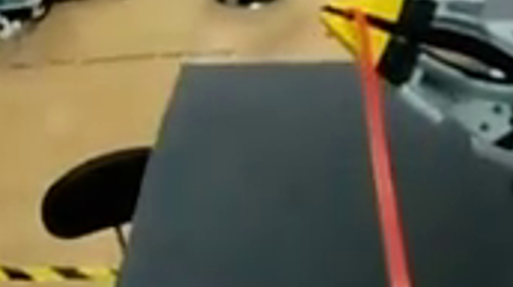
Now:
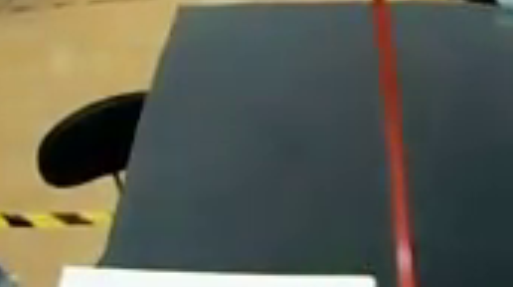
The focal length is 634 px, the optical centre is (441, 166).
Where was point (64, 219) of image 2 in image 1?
[63, 274]
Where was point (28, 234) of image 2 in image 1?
out of view
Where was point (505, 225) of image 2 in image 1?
[498, 271]
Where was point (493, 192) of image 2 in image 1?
[486, 241]
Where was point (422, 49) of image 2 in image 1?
hidden
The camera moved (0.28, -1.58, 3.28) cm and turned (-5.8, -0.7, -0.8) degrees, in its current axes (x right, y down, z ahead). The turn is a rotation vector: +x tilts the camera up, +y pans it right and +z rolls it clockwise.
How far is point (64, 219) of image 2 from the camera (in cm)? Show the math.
In image 1: (63, 274)
Lens distortion: too large to triangulate
Depth ≈ 150.0 cm
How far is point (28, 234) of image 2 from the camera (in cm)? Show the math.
In image 1: out of view, so can't triangulate
Depth ≈ 145.9 cm
